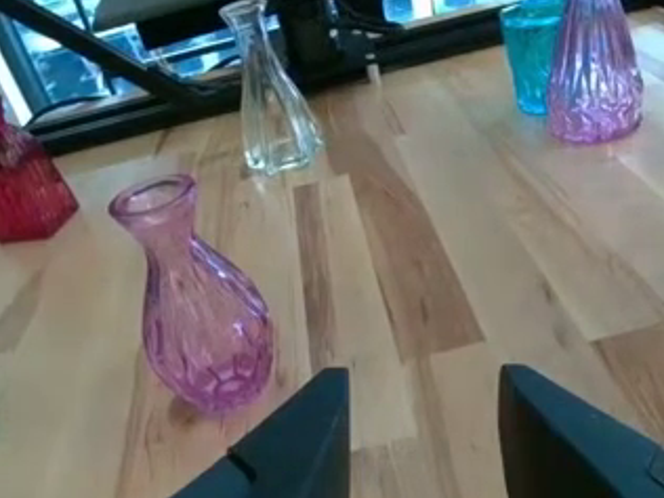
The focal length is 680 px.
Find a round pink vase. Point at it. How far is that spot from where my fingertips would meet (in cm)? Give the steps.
Where the fingertips would meet: at (428, 394), depth ≈ 10.9 cm
Round pink vase: at (192, 320), depth ≈ 30.4 cm
Forward = object depth - fingertip depth = 30.4 - 10.9 = 19.5 cm
Right of the fingertips ≈ -8.6 cm
Down from the fingertips ≈ 0.0 cm
Distance = √(forward² + right² + down²) = √(19.5² + (-8.6)² + 0.0²) = 21.3 cm
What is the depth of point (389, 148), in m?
0.555
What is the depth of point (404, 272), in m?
0.402
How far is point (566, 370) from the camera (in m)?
0.309
